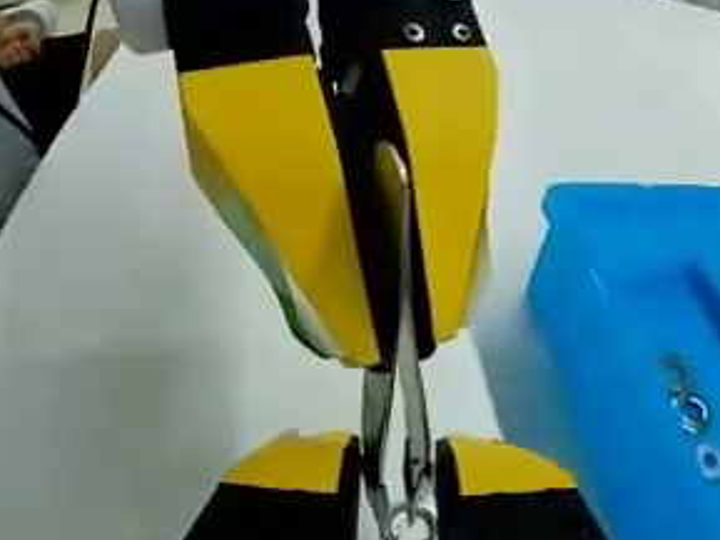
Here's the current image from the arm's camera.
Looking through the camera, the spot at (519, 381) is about 19.0cm away.
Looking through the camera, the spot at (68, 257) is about 21.3cm away.
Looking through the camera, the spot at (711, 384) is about 18.7cm away.
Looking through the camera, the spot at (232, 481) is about 8.7cm away.
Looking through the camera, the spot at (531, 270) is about 23.3cm away.
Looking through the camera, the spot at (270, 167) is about 7.2cm away.
